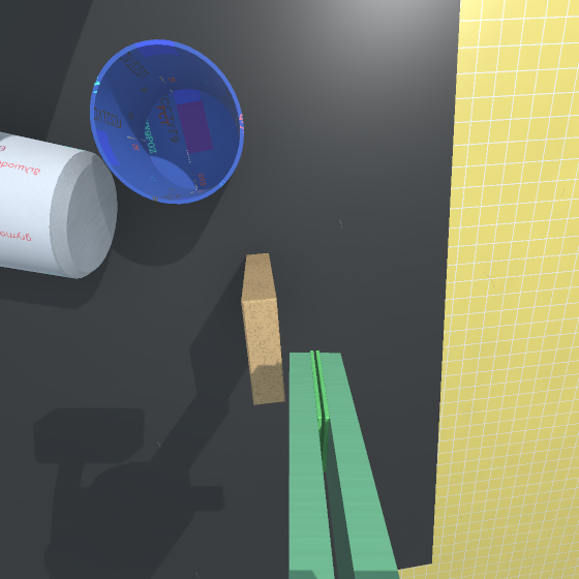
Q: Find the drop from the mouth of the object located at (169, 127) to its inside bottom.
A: 5.7 centimetres
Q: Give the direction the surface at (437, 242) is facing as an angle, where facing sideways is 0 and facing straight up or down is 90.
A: 90 deg
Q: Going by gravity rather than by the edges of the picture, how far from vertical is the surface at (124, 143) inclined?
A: 3 deg
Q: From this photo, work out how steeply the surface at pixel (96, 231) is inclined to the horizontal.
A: 90 deg
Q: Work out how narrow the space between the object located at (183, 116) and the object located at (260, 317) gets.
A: 4.3 centimetres
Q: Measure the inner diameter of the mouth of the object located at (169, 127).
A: 6.0 centimetres
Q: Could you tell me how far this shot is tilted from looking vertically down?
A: 19 deg
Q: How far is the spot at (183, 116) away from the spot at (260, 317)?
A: 13.0 centimetres
